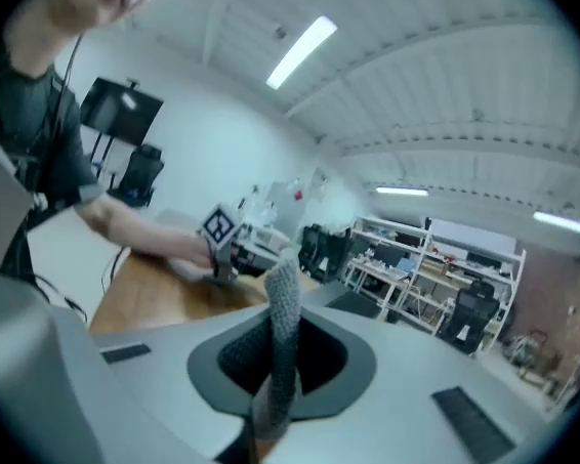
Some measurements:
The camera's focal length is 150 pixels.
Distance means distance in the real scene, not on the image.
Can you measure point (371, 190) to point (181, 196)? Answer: 4.36 m
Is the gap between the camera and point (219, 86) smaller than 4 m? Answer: yes
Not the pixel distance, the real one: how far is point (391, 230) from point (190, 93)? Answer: 5.12 m
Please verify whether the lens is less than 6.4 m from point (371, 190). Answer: yes
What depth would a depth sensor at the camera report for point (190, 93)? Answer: 1.67 m
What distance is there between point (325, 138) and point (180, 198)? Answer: 3.00 m
